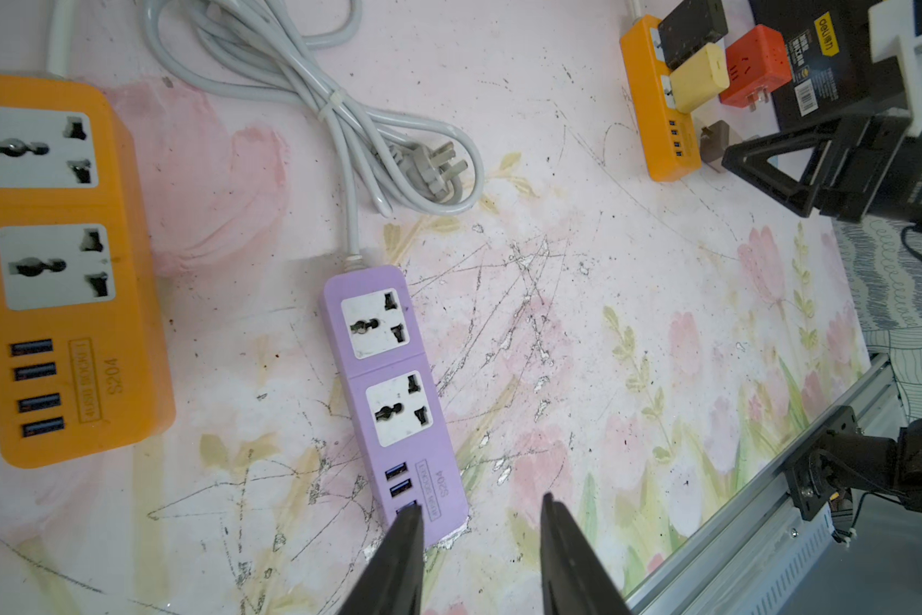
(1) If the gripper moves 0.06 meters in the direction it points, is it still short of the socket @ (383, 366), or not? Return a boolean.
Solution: True
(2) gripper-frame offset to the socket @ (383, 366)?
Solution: 0.059 meters to the left; 0.034 meters down; 0.120 meters forward
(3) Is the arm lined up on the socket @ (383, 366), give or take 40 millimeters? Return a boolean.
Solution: False
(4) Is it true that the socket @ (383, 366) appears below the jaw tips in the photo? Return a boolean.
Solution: False
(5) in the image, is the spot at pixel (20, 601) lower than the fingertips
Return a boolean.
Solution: True
